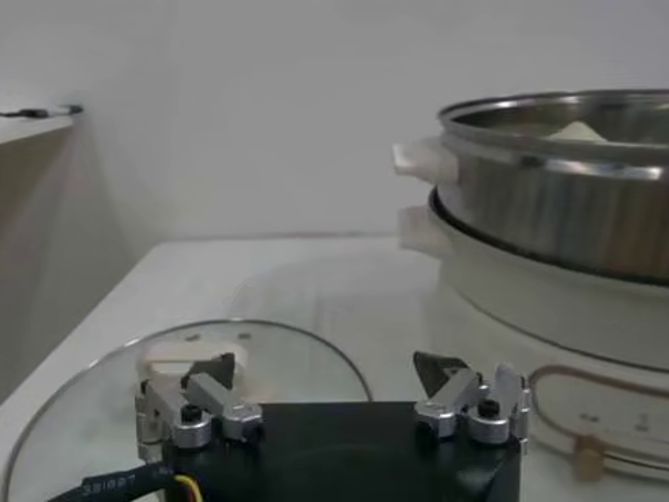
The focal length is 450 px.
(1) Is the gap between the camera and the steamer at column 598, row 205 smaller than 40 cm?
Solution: yes
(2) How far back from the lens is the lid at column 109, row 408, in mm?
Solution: 374 mm
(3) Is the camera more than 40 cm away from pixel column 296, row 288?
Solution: yes
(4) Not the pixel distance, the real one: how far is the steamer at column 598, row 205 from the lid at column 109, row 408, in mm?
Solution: 394 mm
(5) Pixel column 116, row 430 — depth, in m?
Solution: 0.353 m
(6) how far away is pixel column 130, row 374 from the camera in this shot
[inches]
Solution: 16.3 in
